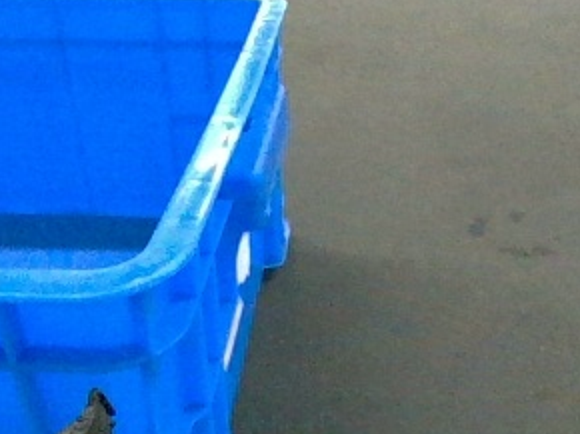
Q1. Let me know whether pixel <47, 347> is farther from the camera than 0.2 m.
A1. yep

Q2. Tell me the distance between the camera and pixel <271, 117>. Tell me briefly.
A2. Estimated at 0.438 m.

Q3. Kindly provide the distance between pixel <323, 133> and pixel <271, 117>. Tell me briefly.
A3. Approximately 0.360 m.

Q4. Report the depth value at pixel <275, 29>. Tell me briefly.
A4. Around 0.445 m.

Q5. What is the direct line distance between pixel <159, 333> and pixel <275, 29>? Answer in a sentence.
A5. I get 0.239 m.

